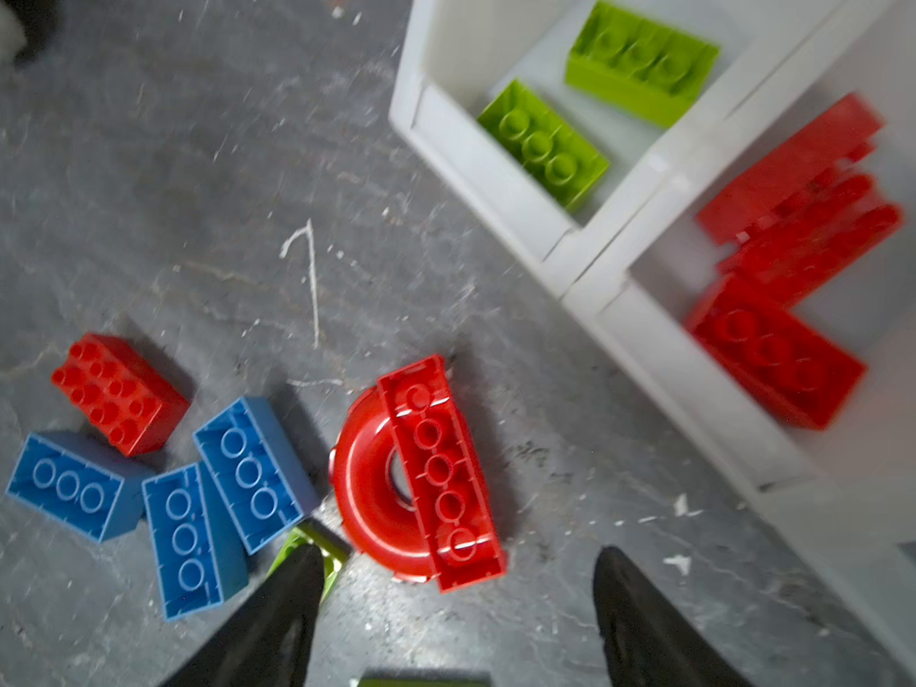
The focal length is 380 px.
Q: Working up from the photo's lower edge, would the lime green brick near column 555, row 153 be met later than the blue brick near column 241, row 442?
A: yes
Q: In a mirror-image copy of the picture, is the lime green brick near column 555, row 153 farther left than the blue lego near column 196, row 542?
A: yes
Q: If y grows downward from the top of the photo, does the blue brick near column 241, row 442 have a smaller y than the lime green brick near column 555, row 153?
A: no
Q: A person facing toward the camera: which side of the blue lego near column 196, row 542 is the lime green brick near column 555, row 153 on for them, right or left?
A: left
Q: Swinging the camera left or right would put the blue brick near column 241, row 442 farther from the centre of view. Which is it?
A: right
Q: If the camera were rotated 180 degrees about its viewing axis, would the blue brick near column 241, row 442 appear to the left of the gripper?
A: no
